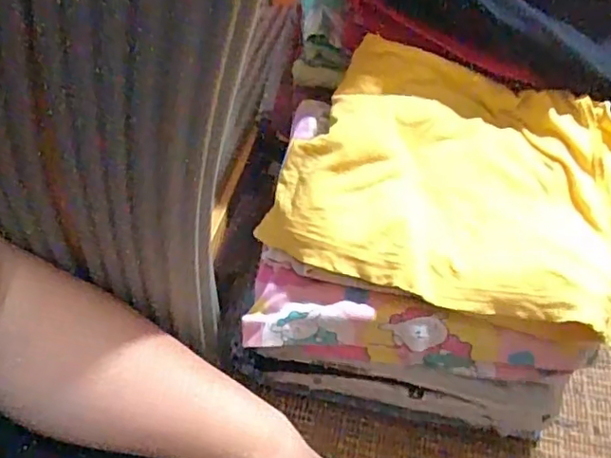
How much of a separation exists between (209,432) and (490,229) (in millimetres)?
229

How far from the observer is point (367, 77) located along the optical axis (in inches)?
17.58

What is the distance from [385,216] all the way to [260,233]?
8.8cm

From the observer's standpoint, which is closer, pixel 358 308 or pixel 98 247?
pixel 98 247

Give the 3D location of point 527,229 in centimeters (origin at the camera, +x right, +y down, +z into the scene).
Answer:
(15.5, 0.0, 39.3)

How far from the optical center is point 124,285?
0.36 meters

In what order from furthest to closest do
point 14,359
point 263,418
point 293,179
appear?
point 293,179, point 263,418, point 14,359

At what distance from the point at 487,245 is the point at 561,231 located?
51 mm

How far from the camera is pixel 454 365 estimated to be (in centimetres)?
39.4

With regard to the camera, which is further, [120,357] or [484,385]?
[484,385]

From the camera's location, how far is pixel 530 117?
44.4cm

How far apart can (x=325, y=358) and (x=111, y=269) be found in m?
0.16

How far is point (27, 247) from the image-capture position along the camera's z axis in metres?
0.34

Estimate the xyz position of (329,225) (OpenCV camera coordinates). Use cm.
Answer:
(1.6, -0.2, 38.2)

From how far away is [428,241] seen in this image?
0.39m

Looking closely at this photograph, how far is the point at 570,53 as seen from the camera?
425 millimetres

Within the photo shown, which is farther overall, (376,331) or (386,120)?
(386,120)

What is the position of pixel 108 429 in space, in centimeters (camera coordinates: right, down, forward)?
(-11.1, 11.4, 32.9)

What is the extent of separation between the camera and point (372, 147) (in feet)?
1.36

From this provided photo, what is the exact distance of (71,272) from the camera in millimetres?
356

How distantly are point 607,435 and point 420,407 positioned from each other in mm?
188

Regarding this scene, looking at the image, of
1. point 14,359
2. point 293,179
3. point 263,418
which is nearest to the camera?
point 14,359

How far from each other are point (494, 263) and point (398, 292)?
6.7 centimetres
